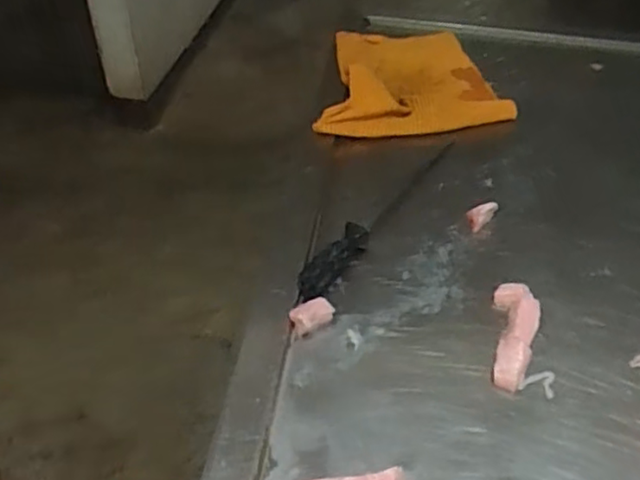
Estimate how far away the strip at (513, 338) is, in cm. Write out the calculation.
Endpoints: (517, 283), (515, 391)
True size: about 13.0 cm
Apparent size = sqrt((517 - 515)^2 + (391 - 283)^2) = 108 px
Focal length: about 630 px
Distance from the camera = focal length * true size / apparent size = 630 * 13.0 / 108 = 75.8 cm
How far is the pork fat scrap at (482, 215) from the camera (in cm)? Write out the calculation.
Endpoints: (497, 203), (470, 230)
True size: about 5.5 cm
Apparent size = sqrt((497 - 470)^2 + (230 - 203)^2) = 38 px
Distance from the camera = focal length * true size / apparent size = 630 * 5.5 / 38 = 91.2 cm
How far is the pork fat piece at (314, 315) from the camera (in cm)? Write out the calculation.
Endpoints: (291, 328), (335, 308)
True size: about 5.6 cm
Apparent size = sqrt((335 - 291)^2 + (328 - 308)^2) = 48 px
Distance from the camera = focal length * true size / apparent size = 630 * 5.6 / 48 = 73.5 cm
